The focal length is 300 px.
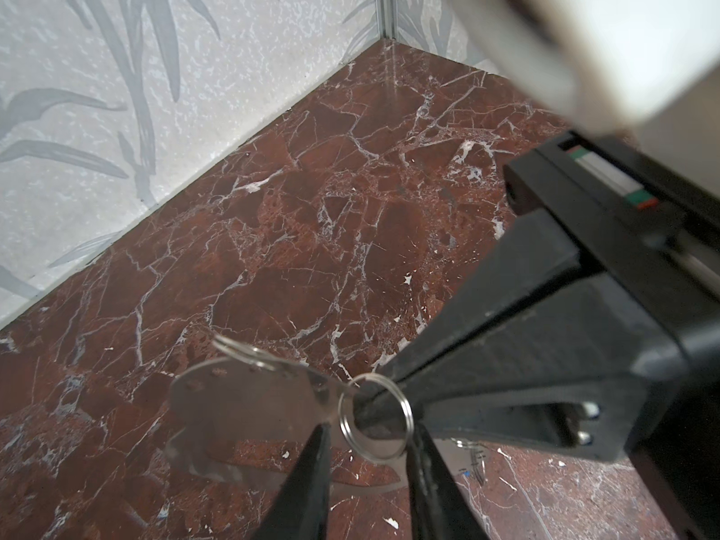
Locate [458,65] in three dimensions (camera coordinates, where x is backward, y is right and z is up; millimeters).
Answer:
(-568, 187, 364)

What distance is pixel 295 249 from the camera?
42.0 centimetres

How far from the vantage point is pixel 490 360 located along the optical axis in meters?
0.074

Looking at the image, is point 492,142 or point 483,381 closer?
point 483,381

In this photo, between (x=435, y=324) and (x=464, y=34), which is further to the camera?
(x=464, y=34)

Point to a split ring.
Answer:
(371,456)

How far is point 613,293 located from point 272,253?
1.316 feet

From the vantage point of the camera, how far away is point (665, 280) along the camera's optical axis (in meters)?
0.059

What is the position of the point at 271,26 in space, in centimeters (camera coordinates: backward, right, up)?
(-53.3, -15.4, 39.8)

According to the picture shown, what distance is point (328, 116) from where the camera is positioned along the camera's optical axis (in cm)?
55.2

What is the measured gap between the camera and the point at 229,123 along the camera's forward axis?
1.841 ft

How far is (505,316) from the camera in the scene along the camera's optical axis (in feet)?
0.264

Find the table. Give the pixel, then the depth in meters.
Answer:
[312, 233], 0.430 meters

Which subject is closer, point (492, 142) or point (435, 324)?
point (435, 324)

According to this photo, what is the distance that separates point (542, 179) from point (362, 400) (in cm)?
8.4

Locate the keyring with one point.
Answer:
(257,401)

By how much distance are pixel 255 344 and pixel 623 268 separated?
1.180 feet

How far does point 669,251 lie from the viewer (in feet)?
0.219

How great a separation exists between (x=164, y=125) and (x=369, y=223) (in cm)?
36.7

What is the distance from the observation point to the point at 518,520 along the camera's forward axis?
250mm
